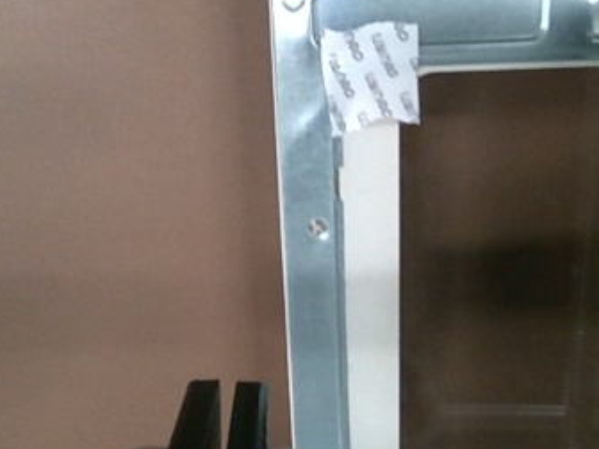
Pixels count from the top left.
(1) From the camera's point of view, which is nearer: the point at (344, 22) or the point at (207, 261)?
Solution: point at (344, 22)
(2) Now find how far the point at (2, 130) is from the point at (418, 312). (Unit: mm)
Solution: 181
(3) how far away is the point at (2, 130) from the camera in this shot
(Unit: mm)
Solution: 263
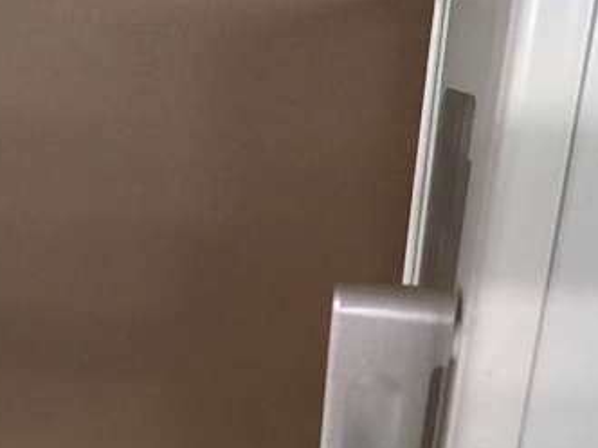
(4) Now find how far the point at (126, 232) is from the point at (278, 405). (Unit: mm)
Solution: 114
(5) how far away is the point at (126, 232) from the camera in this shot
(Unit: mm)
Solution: 345
